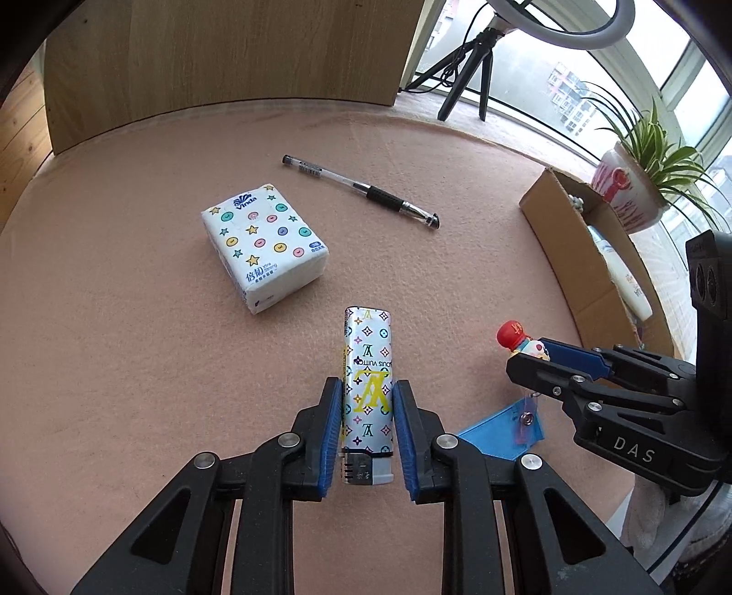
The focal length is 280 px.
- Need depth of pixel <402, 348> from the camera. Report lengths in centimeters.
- Pixel <402, 348> is at a depth of 17.0 cm.
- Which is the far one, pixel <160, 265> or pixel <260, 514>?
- Given pixel <160, 265> and pixel <260, 514>, the farther one from the lens is pixel <160, 265>.
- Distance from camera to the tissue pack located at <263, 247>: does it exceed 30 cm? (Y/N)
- N.
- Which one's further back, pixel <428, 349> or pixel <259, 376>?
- Seen from the camera, of pixel <428, 349> and pixel <259, 376> the further one is pixel <428, 349>.
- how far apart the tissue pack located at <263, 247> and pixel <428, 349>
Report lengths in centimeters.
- The actual distance between the tissue pack located at <263, 247> and pixel <428, 349> is close to 11.6 cm.
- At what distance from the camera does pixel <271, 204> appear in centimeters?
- The z-distance from the camera to pixel <271, 204> is 15.8 cm.
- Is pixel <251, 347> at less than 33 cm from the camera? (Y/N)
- Y.
